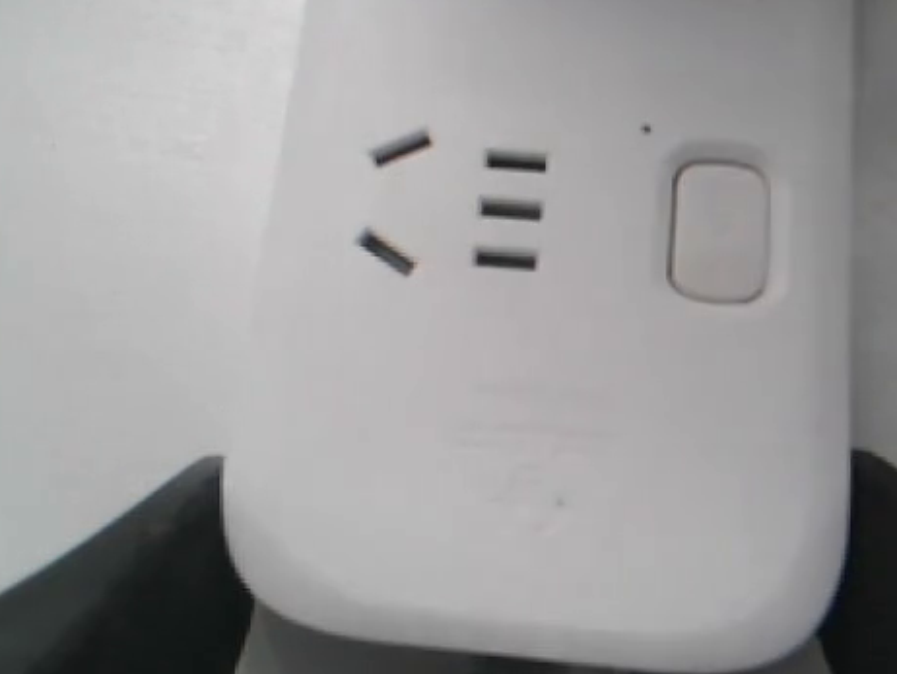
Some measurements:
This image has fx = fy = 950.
**I want to know how far the power strip is from the camera.**
4.3 inches

**From the gripper's perspective, how far above or below its aim is the power strip?**
Up by 1.2 inches

